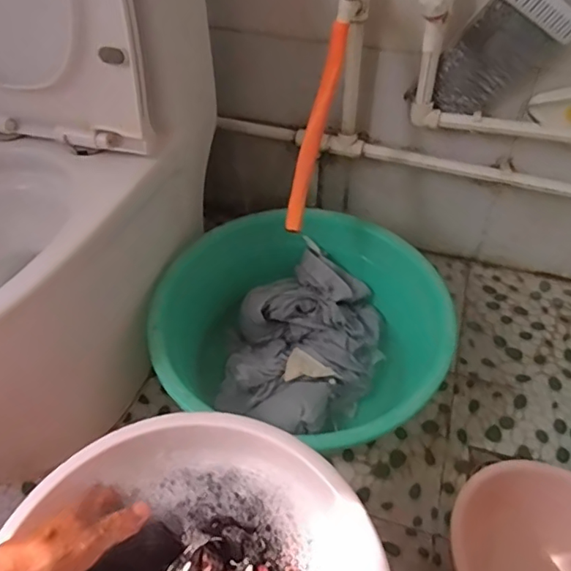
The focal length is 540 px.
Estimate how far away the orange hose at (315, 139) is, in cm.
82.8
